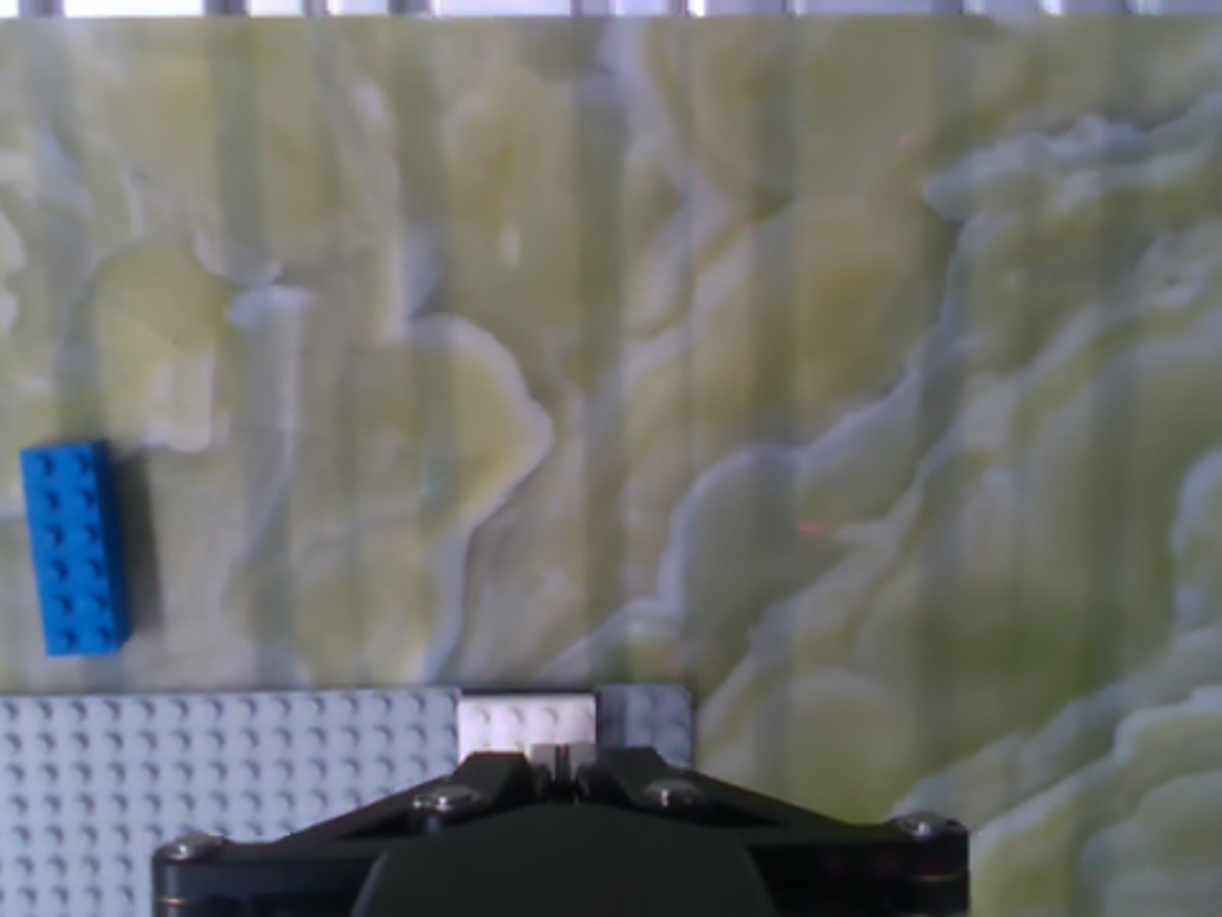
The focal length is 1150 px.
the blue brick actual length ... 5 cm.
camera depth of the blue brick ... 25 cm.
